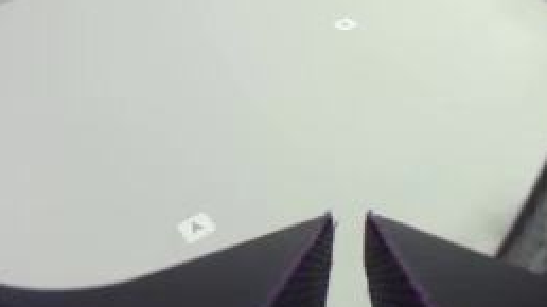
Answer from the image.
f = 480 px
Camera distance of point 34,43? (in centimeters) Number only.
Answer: 39.4
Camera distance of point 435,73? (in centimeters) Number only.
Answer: 35.7
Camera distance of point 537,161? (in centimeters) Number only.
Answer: 28.9
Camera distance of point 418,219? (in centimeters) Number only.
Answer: 26.4
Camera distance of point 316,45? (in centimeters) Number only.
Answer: 38.2
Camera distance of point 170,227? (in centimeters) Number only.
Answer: 26.4
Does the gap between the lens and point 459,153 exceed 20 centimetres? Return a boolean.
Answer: True
